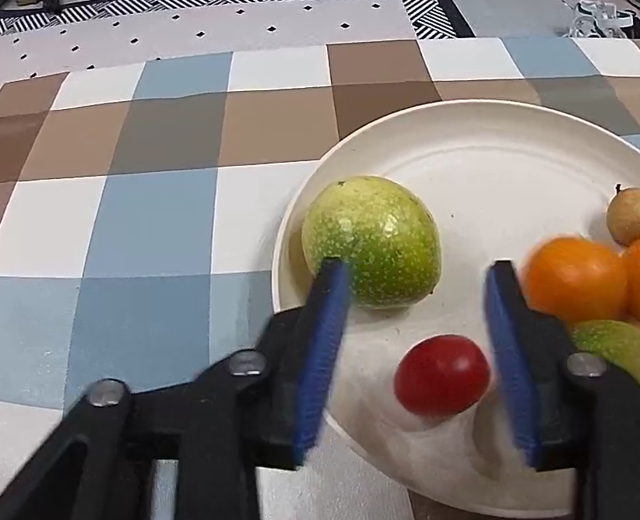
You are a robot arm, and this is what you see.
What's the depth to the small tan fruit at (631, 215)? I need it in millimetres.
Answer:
Roughly 204 millimetres from the viewpoint.
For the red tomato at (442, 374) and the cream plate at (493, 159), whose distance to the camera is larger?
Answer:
the cream plate
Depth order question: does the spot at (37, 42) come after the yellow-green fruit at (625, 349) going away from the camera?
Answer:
Yep.
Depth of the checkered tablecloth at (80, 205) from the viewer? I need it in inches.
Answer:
10.3 inches or so.
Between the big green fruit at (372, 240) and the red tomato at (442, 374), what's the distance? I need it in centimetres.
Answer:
About 5.7 centimetres.
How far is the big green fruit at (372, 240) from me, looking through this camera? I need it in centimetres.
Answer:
The camera is 18.1 centimetres from the big green fruit at (372, 240).
